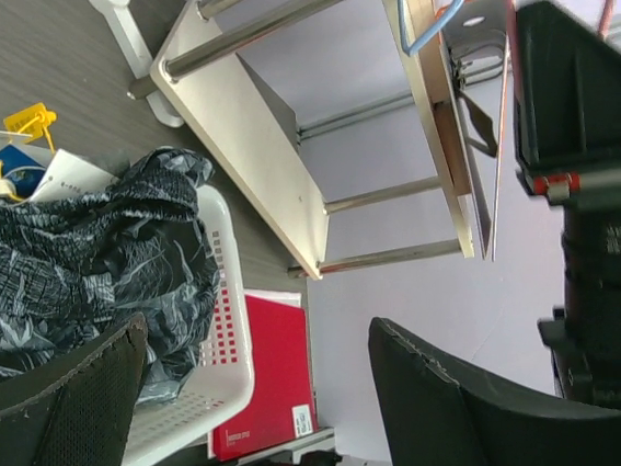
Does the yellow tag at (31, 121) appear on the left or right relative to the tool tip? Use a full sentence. To center on the yellow tag at (31, 121), the arm must translate left.
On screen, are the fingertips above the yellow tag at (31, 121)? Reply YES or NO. NO.
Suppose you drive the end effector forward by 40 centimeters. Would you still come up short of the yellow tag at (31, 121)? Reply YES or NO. NO
